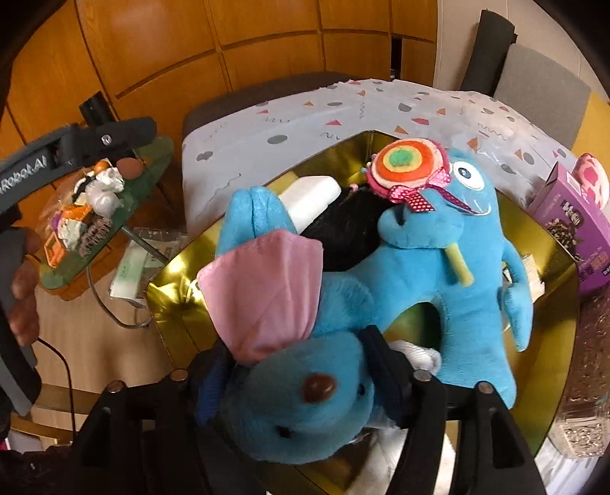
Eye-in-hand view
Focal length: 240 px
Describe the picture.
A black gripper reaches into a shiny gold bowl holding blue soft toys, while another gripper is held by a hand on the left.
nearer the camera? the point located at (313,198) or the blue plush toy located at (297,411)
blue plush toy
depth check: the spot at (141,315) vs the lollipop located at (460,265), which is farther
spot at (141,315)
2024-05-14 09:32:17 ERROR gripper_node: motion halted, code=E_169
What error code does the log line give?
The log line gives the error code E_169.
So is the spot at (299,117) further from the camera than 300 mm, would you say?
yes
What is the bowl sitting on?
A table with a white patterned cover
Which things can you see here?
There are blue plush toys, a gold-coloured bowl, a purple box, a patterned table cover, black gripper jaws and a second robot gripper holding a green board with small items on it.
